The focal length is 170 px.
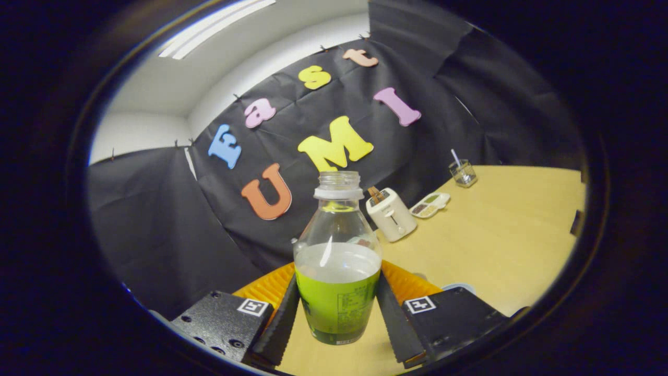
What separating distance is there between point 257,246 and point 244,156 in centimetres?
64.4

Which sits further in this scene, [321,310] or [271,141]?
[271,141]

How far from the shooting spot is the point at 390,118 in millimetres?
811

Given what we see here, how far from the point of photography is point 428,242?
44.2cm

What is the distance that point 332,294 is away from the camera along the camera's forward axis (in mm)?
87

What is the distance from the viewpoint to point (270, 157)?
0.90 meters

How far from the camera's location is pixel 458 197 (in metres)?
0.55

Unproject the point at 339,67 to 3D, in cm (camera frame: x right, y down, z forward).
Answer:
(0.5, -96.4, 82.5)

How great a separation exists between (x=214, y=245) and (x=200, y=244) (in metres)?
0.10

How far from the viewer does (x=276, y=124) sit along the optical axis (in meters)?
0.89

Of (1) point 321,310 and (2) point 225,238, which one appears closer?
(1) point 321,310

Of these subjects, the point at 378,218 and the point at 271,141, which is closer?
the point at 378,218

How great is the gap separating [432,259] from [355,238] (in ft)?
1.27

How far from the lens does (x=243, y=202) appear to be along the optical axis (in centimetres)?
91.8

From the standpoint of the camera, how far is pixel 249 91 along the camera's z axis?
0.91 metres

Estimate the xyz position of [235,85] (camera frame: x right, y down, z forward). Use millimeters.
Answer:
(-898, -1050, 941)

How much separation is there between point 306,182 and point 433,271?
0.75 m

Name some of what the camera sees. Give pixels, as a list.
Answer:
- worktop (501, 235)
